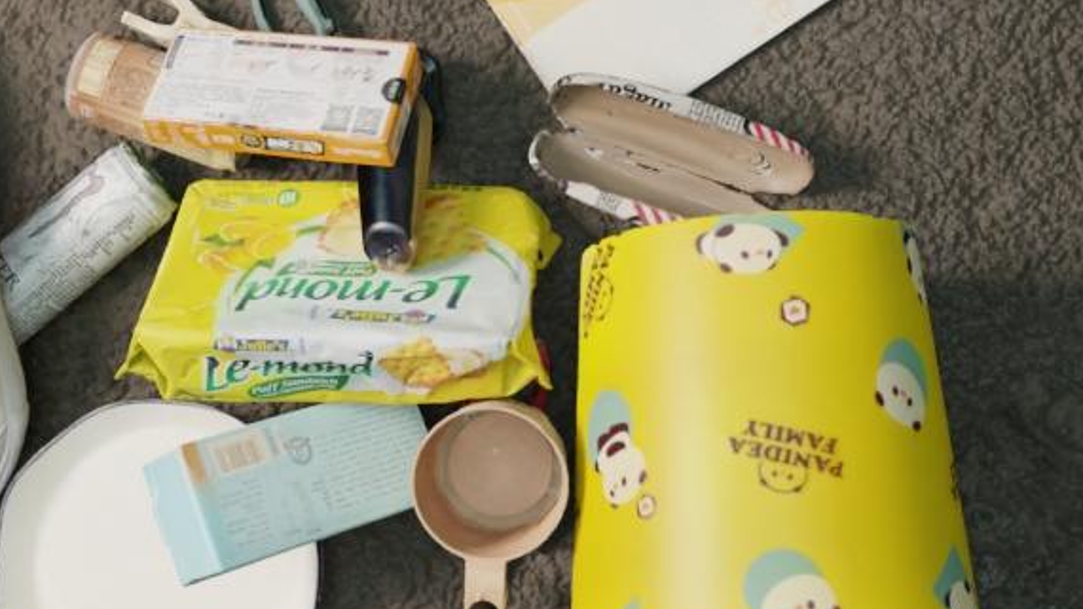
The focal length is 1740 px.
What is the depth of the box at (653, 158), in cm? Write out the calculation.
Opposite edges: (548, 99), (807, 187)
Physical size: about 16.2 cm
Apparent size = sqrt((807 - 548)^2 + (187 - 99)^2) = 274 px
Depth = focal length * physical size / apparent size = 1740 * 16.2 / 274 = 102.9 cm
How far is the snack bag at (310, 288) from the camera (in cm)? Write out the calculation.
Opposite edges: (118, 369), (549, 380)
Physical size: about 25.4 cm
Apparent size = sqrt((549 - 118)^2 + (380 - 369)^2) = 431 px
Depth = focal length * physical size / apparent size = 1740 * 25.4 / 431 = 102.5 cm
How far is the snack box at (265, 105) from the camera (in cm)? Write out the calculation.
Opposite edges: (154, 83), (411, 106)
Physical size: about 15.2 cm
Apparent size = sqrt((411 - 154)^2 + (106 - 83)^2) = 258 px
Depth = focal length * physical size / apparent size = 1740 * 15.2 / 258 = 102.5 cm
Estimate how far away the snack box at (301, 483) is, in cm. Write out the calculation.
Opposite edges: (157, 524), (426, 434)
Physical size: about 16.4 cm
Apparent size = sqrt((426 - 157)^2 + (524 - 434)^2) = 284 px
Depth = focal length * physical size / apparent size = 1740 * 16.4 / 284 = 100.5 cm
